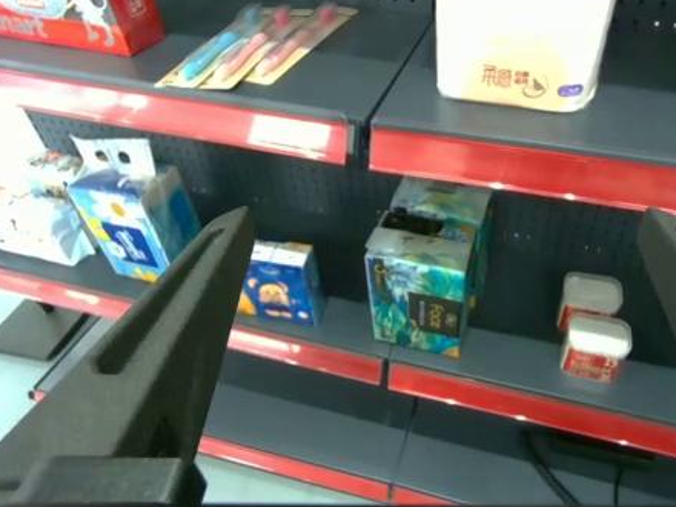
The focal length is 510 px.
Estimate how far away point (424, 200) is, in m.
0.70
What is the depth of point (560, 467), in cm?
97.5
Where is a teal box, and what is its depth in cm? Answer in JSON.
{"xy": [137, 211], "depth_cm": 71.3}
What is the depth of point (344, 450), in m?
0.97
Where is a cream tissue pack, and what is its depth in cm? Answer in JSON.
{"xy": [523, 11], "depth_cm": 44.0}
